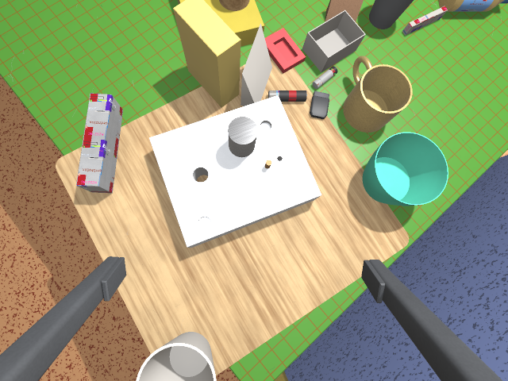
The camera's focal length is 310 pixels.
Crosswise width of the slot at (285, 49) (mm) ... 24
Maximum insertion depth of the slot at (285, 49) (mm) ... 9
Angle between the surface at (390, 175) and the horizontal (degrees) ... 0
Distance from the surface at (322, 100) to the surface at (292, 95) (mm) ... 55
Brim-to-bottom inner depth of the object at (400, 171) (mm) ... 74
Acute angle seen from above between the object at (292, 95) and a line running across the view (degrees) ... 2
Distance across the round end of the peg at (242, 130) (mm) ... 40
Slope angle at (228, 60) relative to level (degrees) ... 90
